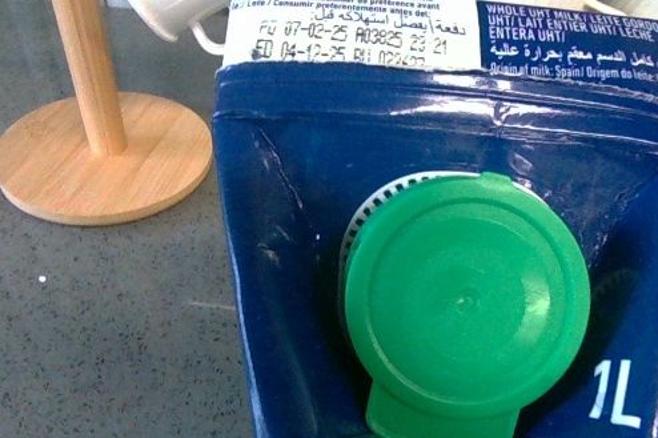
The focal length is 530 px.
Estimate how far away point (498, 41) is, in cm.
7.9
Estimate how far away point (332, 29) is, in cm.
7.8
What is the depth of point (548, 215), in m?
0.067
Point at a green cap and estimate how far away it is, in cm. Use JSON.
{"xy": [466, 286], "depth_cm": 6.6}
